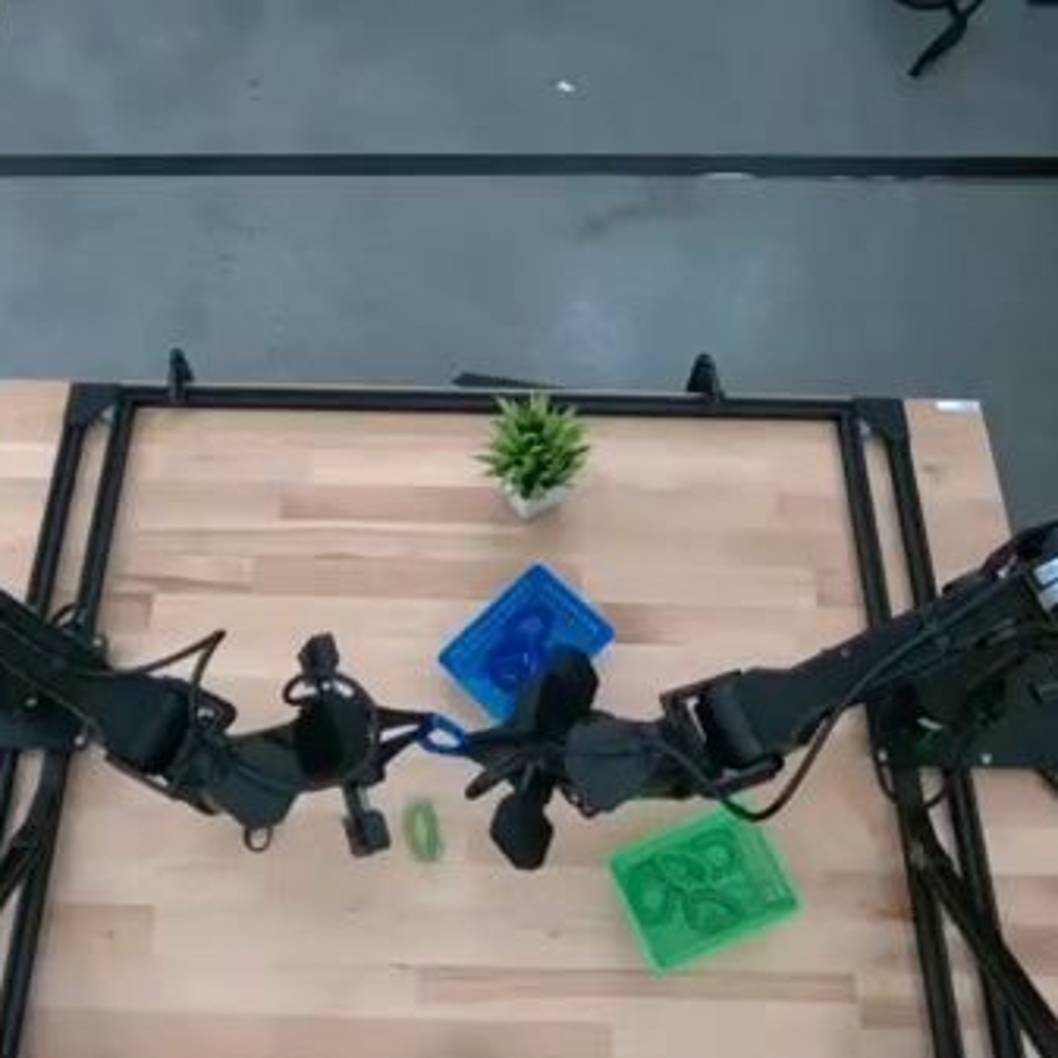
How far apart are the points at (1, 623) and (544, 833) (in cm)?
43.2
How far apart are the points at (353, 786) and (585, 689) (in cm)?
21.2
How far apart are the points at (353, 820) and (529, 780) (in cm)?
14.4
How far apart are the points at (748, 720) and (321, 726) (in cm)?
31.8
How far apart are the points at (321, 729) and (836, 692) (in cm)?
37.8
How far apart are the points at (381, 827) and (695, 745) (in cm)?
25.5
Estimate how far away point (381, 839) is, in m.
0.791
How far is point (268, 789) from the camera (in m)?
0.705
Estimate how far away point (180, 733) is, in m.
0.763
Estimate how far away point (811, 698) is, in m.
0.710
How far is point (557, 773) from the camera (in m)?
0.799
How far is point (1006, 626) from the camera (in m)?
0.649
